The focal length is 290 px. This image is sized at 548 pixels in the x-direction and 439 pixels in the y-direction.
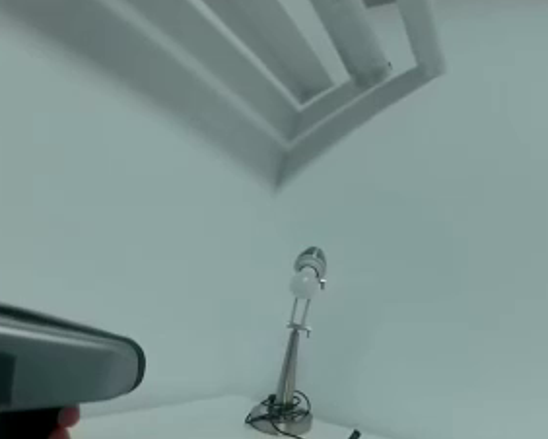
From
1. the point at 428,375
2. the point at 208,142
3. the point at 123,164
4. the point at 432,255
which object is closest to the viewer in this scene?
the point at 428,375

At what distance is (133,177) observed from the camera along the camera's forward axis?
0.74m

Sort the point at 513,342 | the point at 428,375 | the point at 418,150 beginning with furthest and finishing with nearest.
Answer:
the point at 418,150 → the point at 428,375 → the point at 513,342

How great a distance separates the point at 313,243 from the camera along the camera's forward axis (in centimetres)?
89.9

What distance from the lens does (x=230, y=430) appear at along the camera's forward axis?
0.55 meters

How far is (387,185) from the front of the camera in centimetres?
82.1

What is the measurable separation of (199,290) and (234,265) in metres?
0.14

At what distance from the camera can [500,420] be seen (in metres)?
0.39

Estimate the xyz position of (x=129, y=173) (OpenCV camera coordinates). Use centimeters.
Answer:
(-33.7, -11.7, 73.6)

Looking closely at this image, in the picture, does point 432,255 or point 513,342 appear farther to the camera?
point 432,255

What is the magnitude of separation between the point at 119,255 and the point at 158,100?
393mm

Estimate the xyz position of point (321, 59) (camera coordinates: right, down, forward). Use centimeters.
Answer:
(13.7, -58.1, 108.1)

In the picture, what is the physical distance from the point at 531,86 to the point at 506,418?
93.7 cm

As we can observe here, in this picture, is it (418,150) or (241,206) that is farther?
(241,206)

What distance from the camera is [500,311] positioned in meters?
0.50

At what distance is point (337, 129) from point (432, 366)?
2.689 feet

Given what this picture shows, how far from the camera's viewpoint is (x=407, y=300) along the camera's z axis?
65.1 centimetres

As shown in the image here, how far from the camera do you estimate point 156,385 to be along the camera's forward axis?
684mm

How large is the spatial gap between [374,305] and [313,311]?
18.6cm

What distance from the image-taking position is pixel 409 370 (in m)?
0.57

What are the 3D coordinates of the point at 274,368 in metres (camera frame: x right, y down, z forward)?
(-0.017, 0.435, 0.823)

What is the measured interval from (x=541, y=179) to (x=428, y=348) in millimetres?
523

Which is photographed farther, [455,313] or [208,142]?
[208,142]
